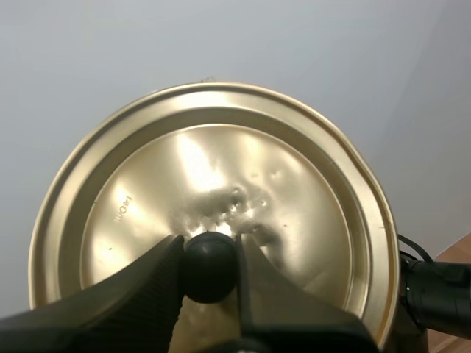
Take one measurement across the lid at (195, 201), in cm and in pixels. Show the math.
Physical size ≈ 16.3 cm
Edges: (51, 185), (393, 225)
Size in the image = √((393 − 51)² + (225 − 185)²) = 344 px
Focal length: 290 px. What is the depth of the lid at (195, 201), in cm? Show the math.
Depth = focal length × physical size / size in the image = 290 × 16.3 / 344 = 13.7 cm
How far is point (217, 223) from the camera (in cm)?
14.4
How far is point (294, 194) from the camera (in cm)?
14.5
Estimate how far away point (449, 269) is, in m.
0.234
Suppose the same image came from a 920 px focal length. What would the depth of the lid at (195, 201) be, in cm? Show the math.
Depth = focal length × physical size / size in the image = 920 × 16.3 / 344 = 43.6 cm
